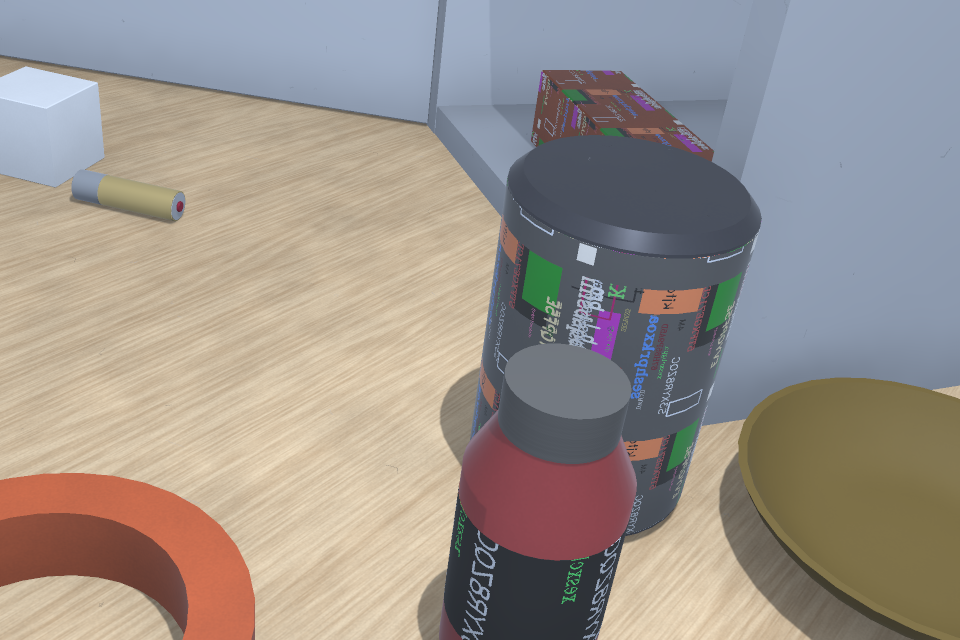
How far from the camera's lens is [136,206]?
460 mm

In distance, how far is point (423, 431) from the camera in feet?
1.173

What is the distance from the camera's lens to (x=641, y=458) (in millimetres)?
301

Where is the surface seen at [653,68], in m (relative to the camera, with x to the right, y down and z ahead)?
(0.107, -0.155, 0.620)

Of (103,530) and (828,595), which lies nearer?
(103,530)

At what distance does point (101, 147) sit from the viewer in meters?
0.508

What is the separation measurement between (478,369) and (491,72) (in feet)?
0.819

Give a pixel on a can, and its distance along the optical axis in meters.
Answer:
(624, 286), 0.267 meters

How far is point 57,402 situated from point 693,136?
0.980 ft

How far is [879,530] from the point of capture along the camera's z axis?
1.099ft

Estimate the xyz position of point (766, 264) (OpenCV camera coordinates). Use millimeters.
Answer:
(98, -19, 345)

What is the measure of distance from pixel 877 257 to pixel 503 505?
0.654 feet

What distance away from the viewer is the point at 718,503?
0.343 metres

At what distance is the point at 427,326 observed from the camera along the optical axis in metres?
0.415

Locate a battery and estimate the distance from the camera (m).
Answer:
(128,195), 0.459 m

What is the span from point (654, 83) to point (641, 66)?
1.6 cm

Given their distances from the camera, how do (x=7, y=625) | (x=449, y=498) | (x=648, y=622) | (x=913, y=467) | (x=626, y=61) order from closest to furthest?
(x=7, y=625) < (x=648, y=622) < (x=449, y=498) < (x=913, y=467) < (x=626, y=61)

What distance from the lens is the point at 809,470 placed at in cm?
35.4

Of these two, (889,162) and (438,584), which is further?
(889,162)
